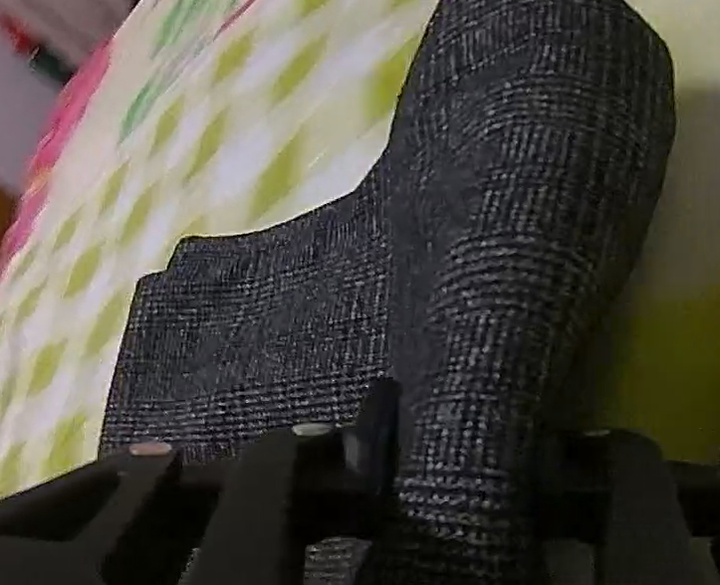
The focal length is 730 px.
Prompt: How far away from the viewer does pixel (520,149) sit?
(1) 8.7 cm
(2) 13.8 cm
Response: 2

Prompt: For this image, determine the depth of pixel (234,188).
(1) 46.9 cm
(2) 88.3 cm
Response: 1

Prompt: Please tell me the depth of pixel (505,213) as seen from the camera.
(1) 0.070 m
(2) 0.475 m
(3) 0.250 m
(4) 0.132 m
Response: 4

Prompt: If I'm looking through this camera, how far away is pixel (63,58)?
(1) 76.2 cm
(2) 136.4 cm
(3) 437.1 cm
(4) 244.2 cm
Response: 4

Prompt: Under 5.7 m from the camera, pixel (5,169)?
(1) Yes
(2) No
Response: 1

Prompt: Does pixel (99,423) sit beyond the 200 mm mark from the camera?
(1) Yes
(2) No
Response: 1

